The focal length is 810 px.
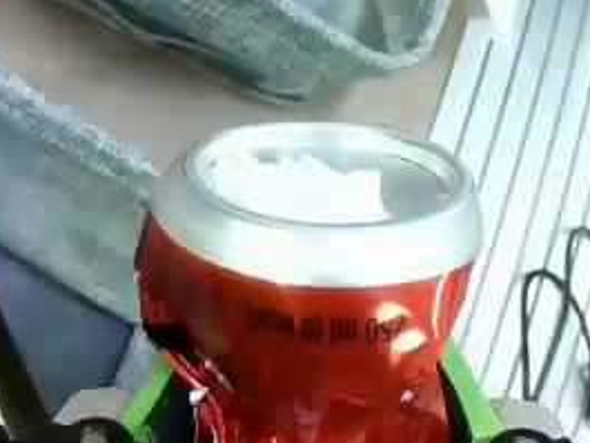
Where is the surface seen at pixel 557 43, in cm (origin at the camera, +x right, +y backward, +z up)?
(23.6, -68.4, 15.6)

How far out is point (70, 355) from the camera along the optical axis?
33.1 cm

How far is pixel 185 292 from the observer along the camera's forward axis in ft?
0.385

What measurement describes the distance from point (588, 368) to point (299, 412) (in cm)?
61.9

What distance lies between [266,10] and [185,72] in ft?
0.277

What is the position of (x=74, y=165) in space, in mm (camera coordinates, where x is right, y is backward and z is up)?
(-82, -292, 20)

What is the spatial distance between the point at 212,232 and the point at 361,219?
0.021 m

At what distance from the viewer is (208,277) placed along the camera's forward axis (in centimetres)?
11.3

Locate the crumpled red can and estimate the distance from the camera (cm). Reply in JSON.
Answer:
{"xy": [310, 343], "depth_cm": 11.2}

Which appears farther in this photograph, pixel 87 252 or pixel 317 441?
pixel 87 252

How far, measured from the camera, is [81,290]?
33.1 cm

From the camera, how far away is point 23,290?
32.4 cm

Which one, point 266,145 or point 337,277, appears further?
point 266,145

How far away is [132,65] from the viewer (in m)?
0.358

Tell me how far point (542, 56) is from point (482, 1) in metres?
0.327

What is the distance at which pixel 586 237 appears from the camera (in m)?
0.683

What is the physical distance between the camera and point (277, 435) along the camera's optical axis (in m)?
0.121

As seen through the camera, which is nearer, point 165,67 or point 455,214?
point 455,214
